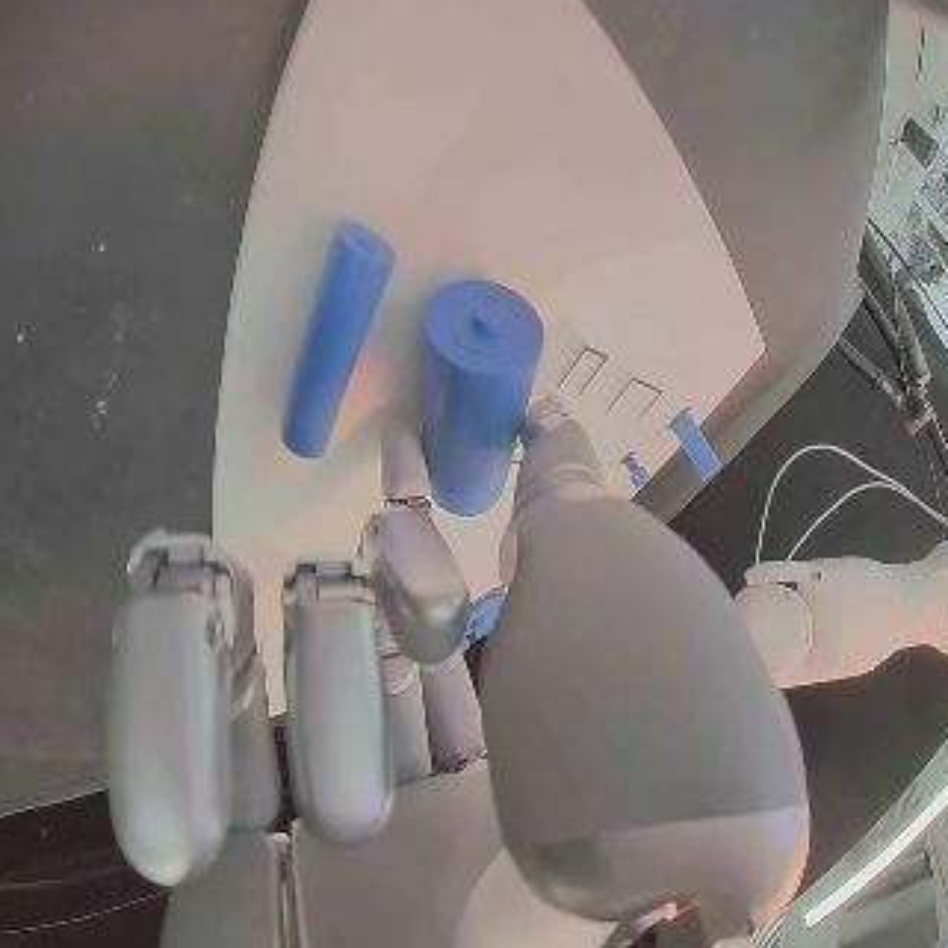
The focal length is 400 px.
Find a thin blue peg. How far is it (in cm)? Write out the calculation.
Location: (335, 338)
Edge pixels: (300, 456), (369, 230)
Span in the image = sqrt((369 - 300)^2 + (456 - 230)^2) = 236 px
Real span ≈ 5.0 cm
Distance = focal length * real span / span in the image = 400 * 5.0 / 236 = 8.5 cm
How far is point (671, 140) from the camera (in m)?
0.10
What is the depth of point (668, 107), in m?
0.09
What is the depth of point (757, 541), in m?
0.70
